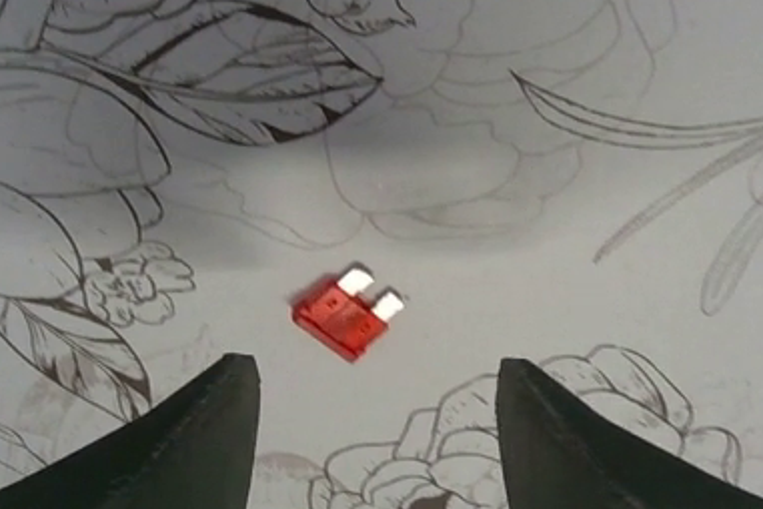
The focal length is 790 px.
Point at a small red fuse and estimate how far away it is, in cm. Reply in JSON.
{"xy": [331, 313], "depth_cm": 17.4}
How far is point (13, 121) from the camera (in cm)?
14.4
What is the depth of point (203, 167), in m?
0.153
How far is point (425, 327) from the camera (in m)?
0.181
